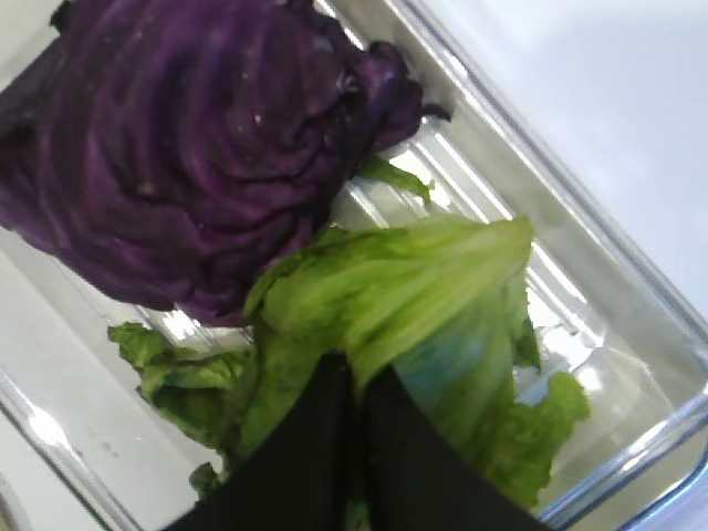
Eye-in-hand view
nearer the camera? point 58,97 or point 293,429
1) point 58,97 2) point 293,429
2) point 293,429
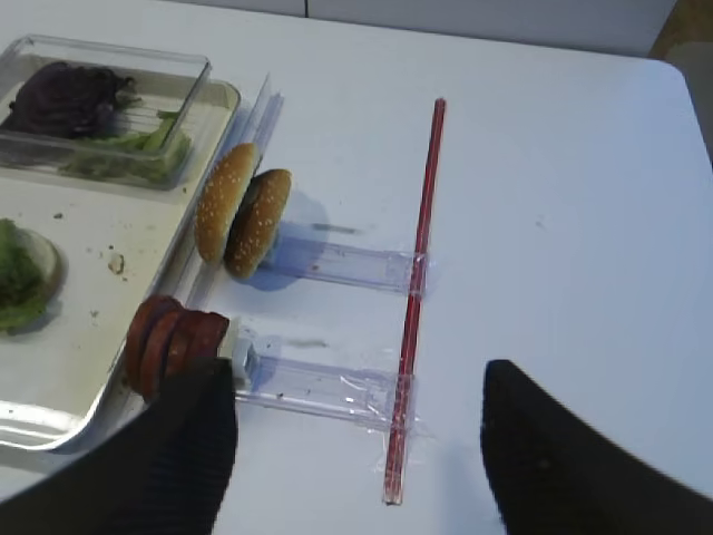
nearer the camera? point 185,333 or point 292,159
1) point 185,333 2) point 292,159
1) point 185,333
